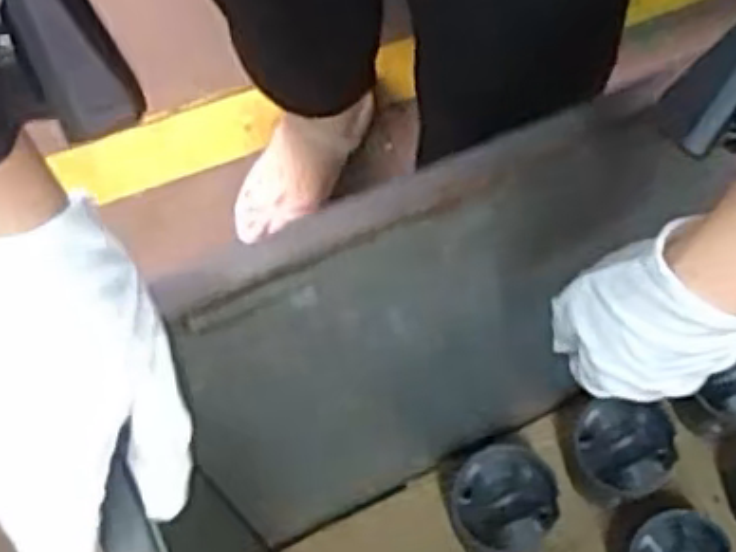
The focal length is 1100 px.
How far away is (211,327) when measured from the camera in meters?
0.56

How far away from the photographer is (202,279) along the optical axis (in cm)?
53.6

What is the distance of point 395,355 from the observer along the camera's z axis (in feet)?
2.26

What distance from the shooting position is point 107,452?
0.49 m

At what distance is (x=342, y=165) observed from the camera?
4.169ft

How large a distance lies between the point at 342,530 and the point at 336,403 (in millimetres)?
258

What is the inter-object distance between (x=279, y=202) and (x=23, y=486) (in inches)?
30.92

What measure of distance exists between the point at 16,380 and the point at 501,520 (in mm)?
495

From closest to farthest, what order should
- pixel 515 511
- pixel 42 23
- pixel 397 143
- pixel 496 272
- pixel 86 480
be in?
1. pixel 42 23
2. pixel 86 480
3. pixel 496 272
4. pixel 515 511
5. pixel 397 143

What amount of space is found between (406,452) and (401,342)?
10.15 inches

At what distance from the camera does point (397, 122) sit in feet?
4.36

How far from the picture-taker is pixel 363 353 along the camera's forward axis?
66.2cm

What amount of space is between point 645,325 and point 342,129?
84.5 cm

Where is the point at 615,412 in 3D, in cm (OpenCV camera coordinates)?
(21.2, 11.7, 92.5)

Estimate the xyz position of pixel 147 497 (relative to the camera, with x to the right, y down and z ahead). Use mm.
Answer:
(-96, 98, 494)

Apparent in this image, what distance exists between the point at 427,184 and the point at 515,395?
14.80 inches

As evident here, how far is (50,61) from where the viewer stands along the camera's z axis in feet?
1.42

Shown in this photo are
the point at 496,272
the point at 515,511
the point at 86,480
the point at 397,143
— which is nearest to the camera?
the point at 86,480

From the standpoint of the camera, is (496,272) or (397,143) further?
(397,143)

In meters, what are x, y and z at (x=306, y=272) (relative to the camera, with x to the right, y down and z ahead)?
(-0.030, -0.002, 0.561)

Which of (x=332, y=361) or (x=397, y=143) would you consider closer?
(x=332, y=361)

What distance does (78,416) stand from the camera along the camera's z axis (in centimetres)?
49.1
